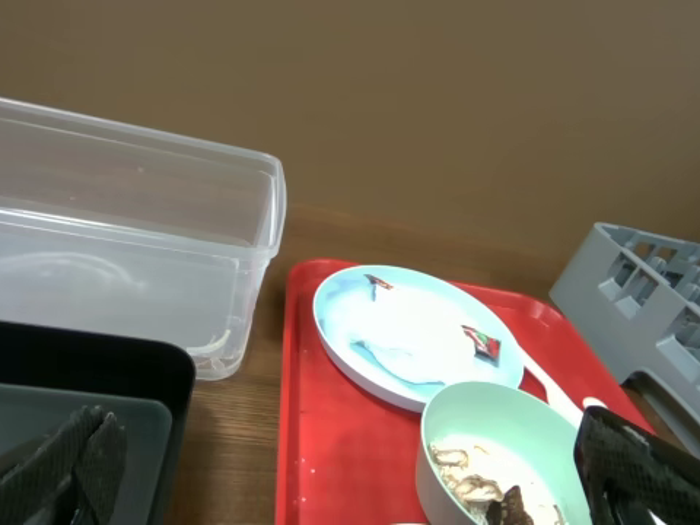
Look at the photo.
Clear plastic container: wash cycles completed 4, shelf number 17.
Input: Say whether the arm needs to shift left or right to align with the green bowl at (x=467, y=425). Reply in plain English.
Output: Right!
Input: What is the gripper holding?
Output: Nothing that can be seen.
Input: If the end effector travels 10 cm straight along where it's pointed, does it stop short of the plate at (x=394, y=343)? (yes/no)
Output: yes
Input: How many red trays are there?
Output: There is one red tray.
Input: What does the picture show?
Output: A red tray with a pale blue plate and a light green bowl sits on a wooden table, with a clear plastic container, a black bin and a grey plastic rack around it.
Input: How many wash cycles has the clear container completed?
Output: 4 wash cycles
